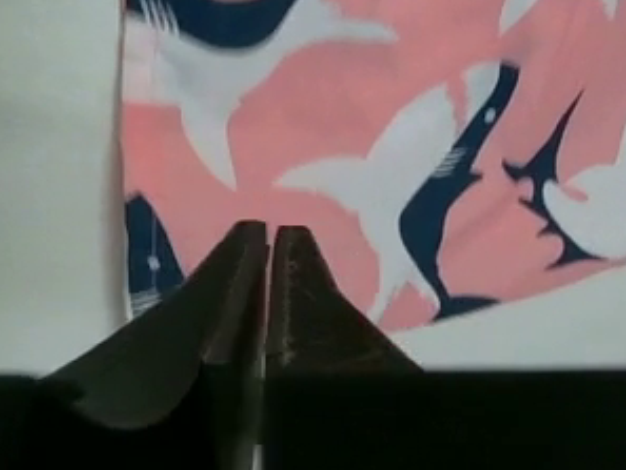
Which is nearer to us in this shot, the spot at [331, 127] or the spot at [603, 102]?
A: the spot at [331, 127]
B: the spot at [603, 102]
A
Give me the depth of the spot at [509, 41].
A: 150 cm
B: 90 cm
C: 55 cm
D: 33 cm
D
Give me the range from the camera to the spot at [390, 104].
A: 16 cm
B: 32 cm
B
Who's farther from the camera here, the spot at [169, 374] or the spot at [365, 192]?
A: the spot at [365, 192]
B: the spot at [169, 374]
A
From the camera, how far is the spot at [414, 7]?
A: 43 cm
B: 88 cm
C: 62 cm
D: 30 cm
D
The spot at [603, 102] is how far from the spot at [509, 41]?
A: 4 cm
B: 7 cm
B
